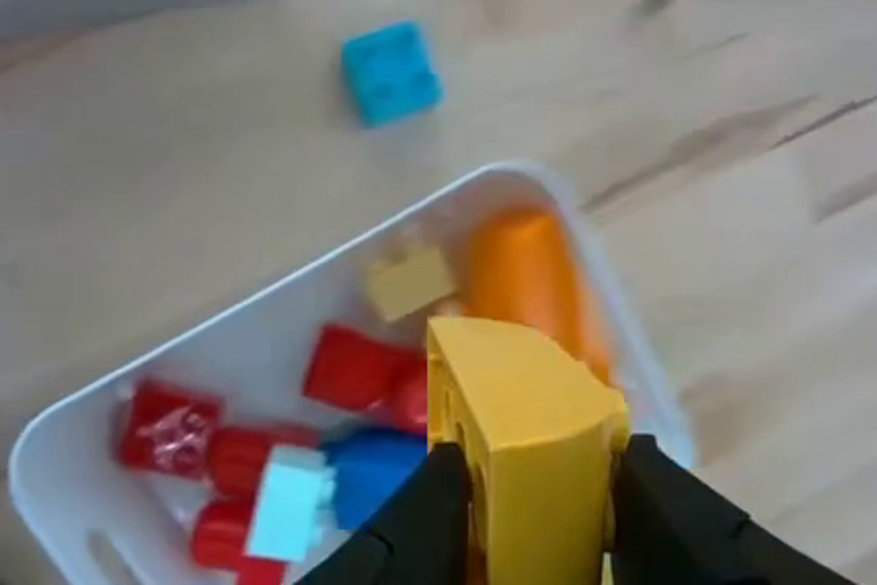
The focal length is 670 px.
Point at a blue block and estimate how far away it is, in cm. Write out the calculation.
Location: (389, 74)
Edges: (375, 31), (405, 116)
Span in the image = √((405 - 375)² + (116 - 31)²) = 90 px
Actual span ≈ 3.4 cm
Distance from the camera = focal length · actual span / span in the image = 670 · 3.4 / 90 = 25.3 cm
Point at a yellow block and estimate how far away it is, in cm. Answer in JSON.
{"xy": [522, 405], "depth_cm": 9.3}
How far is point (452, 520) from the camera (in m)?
0.08
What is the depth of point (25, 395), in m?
0.27
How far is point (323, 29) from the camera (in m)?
0.28
